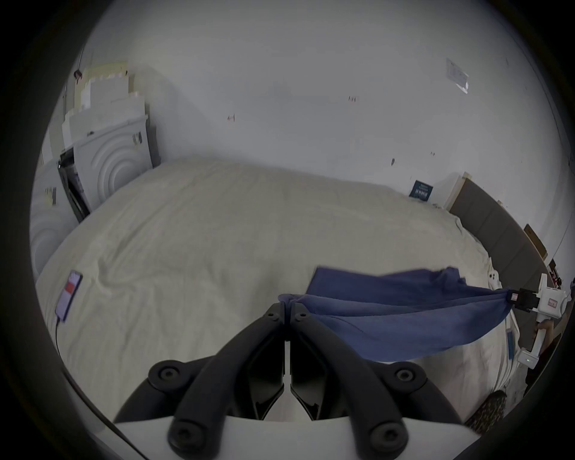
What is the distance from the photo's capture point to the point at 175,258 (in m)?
0.352

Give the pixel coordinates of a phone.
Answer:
[67, 294]

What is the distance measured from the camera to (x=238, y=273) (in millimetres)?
353

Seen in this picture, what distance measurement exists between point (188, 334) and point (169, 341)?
0.141ft

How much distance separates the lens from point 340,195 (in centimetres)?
72.1

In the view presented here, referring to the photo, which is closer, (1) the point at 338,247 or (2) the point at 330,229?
(1) the point at 338,247

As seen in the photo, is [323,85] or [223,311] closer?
[223,311]

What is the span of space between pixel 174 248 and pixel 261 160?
29.60 inches

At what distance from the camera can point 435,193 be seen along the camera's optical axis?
0.894 metres

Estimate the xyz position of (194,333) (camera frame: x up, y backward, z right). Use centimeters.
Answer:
(-18.5, -23.9, -16.9)

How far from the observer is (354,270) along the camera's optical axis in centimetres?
40.1

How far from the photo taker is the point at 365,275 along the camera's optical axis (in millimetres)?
387

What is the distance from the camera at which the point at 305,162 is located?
93.0 cm

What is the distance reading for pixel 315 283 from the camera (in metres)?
0.359

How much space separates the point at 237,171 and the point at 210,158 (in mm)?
344

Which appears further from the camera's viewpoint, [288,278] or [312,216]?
[312,216]

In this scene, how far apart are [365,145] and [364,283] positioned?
79.7cm

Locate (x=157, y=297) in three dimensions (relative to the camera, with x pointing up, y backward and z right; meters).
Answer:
(-0.140, -0.268, -0.273)
